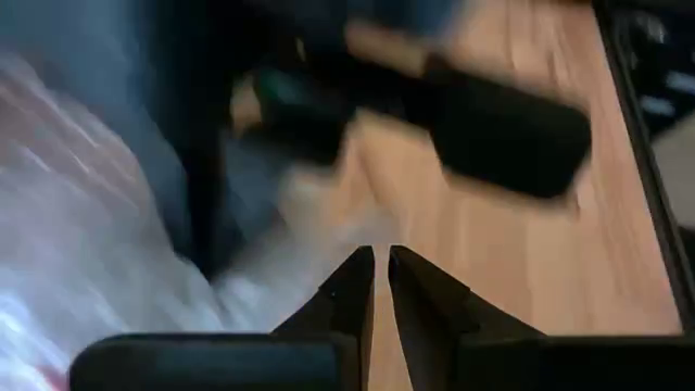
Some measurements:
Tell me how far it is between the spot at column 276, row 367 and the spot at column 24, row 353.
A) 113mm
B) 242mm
B
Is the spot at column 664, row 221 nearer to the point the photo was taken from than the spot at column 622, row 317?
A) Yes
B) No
B
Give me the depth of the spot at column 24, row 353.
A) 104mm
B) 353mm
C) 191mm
C
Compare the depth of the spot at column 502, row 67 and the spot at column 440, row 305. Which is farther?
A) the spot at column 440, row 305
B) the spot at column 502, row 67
B
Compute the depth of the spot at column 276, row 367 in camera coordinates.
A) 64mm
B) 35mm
B
